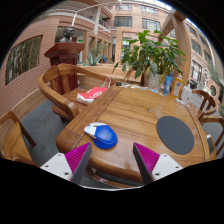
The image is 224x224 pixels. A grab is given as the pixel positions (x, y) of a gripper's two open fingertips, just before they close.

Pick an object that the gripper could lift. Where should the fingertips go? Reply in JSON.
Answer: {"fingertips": [[94, 147], [115, 131]]}

